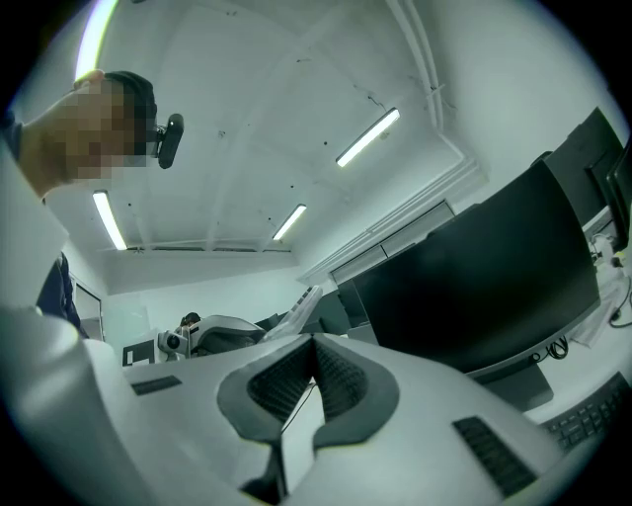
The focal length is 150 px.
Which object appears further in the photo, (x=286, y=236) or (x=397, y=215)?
(x=286, y=236)

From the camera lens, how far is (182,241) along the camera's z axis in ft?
7.82

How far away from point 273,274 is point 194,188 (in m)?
2.88

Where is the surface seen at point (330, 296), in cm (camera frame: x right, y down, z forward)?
(9.9, 28.0, 101.1)

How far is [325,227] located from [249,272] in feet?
7.78

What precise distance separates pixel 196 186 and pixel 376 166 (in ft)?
11.73

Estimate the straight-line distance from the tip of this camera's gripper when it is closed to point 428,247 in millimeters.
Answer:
283

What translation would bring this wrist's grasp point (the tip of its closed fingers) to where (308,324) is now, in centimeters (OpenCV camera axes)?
(-4.6, 42.9, 89.8)

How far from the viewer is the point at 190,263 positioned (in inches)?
115.44

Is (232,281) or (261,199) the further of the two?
(232,281)

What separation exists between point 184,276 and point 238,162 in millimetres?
2714

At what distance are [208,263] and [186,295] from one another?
3.168 ft

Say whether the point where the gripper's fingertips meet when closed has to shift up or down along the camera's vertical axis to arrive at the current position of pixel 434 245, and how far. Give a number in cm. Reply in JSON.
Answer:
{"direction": "up", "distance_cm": 7.5}

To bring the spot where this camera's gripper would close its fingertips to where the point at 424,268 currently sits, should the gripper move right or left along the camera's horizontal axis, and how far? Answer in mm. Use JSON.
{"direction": "right", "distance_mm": 223}

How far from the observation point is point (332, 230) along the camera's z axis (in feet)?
12.69

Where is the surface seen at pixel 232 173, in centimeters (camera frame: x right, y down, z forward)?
(-130.6, -130.2, 198.7)

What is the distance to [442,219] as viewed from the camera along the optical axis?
2490 millimetres

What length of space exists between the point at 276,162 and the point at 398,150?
246.2 centimetres

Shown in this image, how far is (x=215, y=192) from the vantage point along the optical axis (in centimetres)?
229.1

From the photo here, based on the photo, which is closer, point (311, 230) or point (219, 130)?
point (219, 130)

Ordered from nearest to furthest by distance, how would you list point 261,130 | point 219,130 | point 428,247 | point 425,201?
1. point 428,247
2. point 219,130
3. point 261,130
4. point 425,201

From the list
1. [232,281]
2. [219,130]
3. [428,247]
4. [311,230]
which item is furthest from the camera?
[311,230]

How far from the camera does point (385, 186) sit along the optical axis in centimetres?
283.2

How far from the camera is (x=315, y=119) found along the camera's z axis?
1.80 metres

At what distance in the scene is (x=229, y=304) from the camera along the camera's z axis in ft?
10.02

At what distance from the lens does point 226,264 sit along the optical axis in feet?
11.52

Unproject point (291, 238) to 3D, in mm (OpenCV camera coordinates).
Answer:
(-768, -566, 4667)
